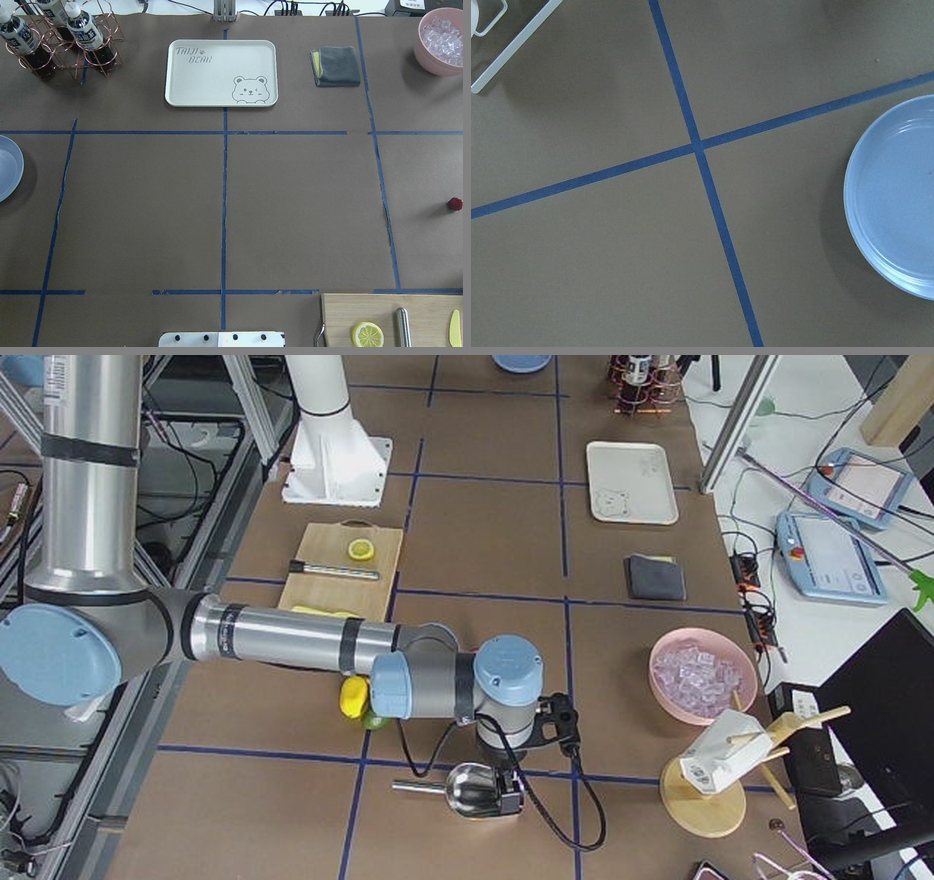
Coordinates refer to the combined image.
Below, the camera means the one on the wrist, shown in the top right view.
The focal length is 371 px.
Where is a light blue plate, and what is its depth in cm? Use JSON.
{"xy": [905, 199], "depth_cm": 38.0}
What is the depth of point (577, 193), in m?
0.378
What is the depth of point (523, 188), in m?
0.378
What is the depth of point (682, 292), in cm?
37.5
